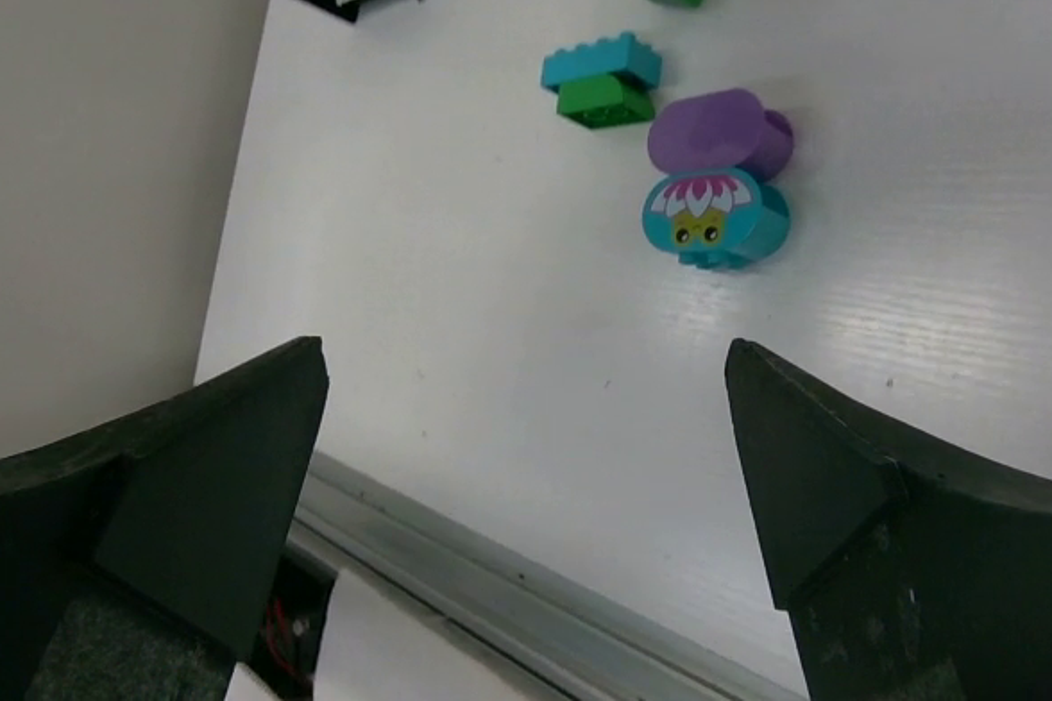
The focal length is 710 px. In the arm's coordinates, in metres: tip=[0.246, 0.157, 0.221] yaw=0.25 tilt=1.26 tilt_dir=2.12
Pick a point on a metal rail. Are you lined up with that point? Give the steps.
Metal rail: pixel (500, 594)
Going straight down, the gripper lands at: (875, 409)
Offset right in the image ≈ -0.230 m
Offset up in the image ≈ -0.098 m
Image right, in the arm's axes = (cos(yaw), sin(yaw)) = (cos(0.25), sin(0.25)) = (0.969, 0.247)
Image up, in the arm's axes = (-sin(yaw), cos(yaw)) = (-0.247, 0.969)
Move = offset right · image right + offset up · image up = -0.230 · (0.969, 0.247) + (-0.098) · (-0.247, 0.969) = (-0.199, -0.152) m
Goal = tip + move = (0.246, 0.157) + (-0.199, -0.152) = (0.047, 0.005) m
Distance to move = √((-0.199)² + (-0.152)²) = 0.250 m
Lined up (within 0.02 m)? 0.250 ≥ 0.02, so no
